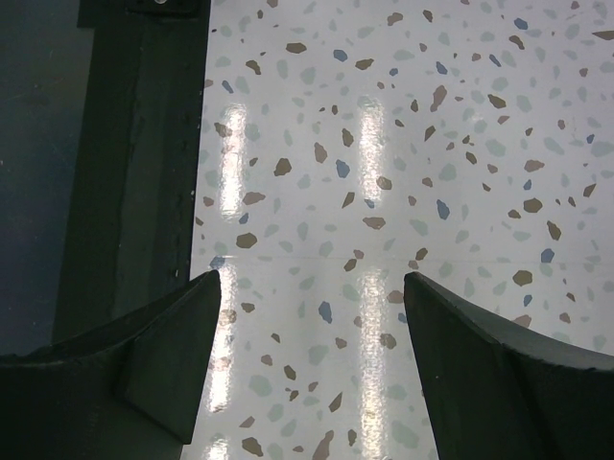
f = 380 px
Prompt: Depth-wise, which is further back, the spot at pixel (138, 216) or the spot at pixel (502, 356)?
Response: spot at pixel (138, 216)

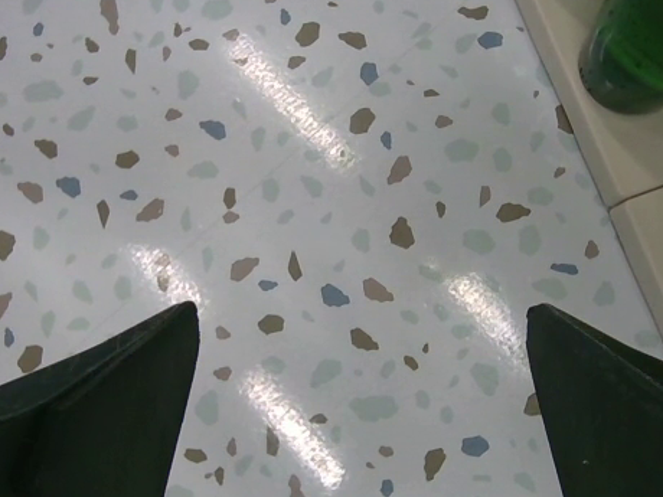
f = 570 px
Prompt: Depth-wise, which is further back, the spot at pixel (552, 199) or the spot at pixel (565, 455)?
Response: spot at pixel (552, 199)

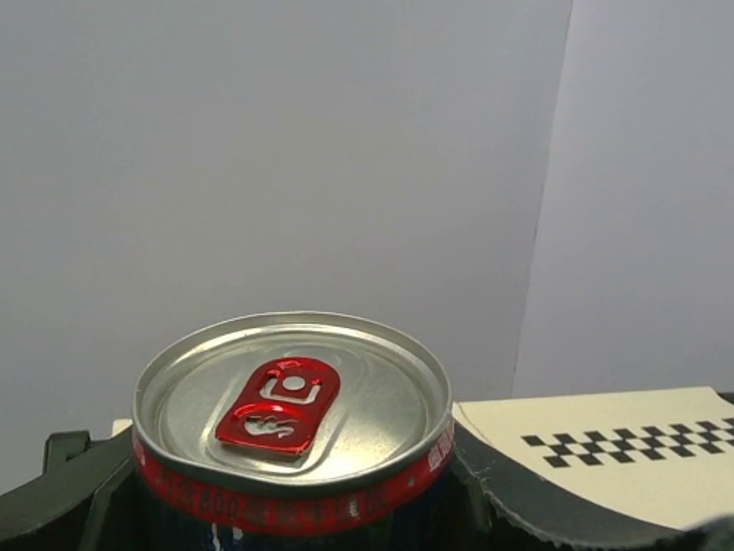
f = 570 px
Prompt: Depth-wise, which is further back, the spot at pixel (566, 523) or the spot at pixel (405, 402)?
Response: spot at pixel (405, 402)

